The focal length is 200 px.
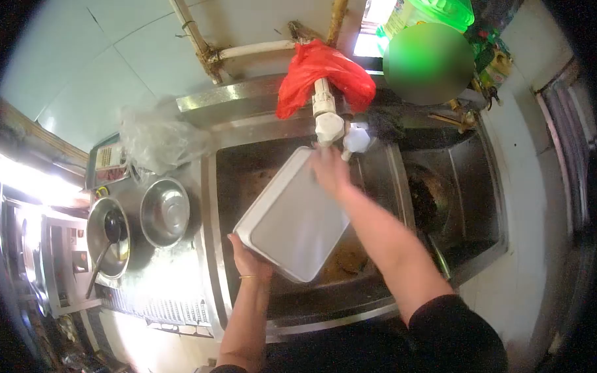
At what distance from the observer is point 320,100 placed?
1.077 feet

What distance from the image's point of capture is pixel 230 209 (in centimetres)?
74.9

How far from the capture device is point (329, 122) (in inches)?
11.19

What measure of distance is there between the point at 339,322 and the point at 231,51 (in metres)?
0.717

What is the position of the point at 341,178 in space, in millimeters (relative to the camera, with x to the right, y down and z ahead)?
(99, -18, 457)

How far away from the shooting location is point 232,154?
733 mm

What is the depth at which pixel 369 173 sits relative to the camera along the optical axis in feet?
2.364

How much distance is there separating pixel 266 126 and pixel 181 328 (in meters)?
1.498

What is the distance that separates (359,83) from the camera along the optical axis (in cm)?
37.8

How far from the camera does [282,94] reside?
0.394 metres

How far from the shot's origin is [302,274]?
0.441 metres

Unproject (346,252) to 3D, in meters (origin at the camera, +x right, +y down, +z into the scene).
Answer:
(0.178, 0.241, 0.707)

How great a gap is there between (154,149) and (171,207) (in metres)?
0.176

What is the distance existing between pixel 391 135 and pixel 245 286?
564 millimetres

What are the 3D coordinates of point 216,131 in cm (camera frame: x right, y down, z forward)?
(-24.2, -16.4, 54.9)

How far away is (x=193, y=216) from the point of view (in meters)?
0.510

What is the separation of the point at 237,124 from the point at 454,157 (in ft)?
3.244
